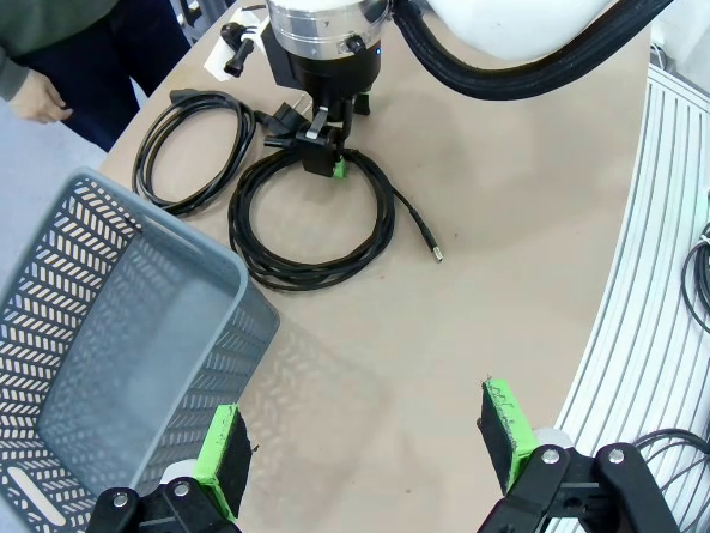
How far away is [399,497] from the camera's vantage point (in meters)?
0.347

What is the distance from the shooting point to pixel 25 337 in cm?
34.3

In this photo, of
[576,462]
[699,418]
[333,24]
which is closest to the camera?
[576,462]

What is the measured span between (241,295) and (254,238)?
14.5cm

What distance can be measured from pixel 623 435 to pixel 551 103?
1.433ft

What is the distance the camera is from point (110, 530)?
0.235ft

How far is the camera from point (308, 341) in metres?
0.397

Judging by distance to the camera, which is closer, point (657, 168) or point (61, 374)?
point (61, 374)

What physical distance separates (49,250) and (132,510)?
360 mm

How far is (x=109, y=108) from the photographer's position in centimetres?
80.3

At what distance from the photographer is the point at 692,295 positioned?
508 millimetres

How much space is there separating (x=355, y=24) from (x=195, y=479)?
0.272 m

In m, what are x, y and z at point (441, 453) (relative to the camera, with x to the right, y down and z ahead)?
(0.076, 0.166, 0.356)

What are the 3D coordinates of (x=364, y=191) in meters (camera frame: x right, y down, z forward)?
(0.010, -0.077, 0.437)

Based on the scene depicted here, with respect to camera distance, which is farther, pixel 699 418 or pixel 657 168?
pixel 657 168

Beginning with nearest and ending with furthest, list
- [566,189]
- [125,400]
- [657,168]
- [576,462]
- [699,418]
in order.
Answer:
[576,462], [125,400], [566,189], [699,418], [657,168]

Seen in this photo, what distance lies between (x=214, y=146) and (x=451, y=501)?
1.469ft

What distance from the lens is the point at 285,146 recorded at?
43.9cm

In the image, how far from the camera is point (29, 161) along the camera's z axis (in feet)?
5.212

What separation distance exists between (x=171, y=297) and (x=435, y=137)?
32.5 centimetres

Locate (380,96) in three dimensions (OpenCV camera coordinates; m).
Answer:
(0.029, -0.196, 0.473)

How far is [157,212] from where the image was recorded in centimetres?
31.0
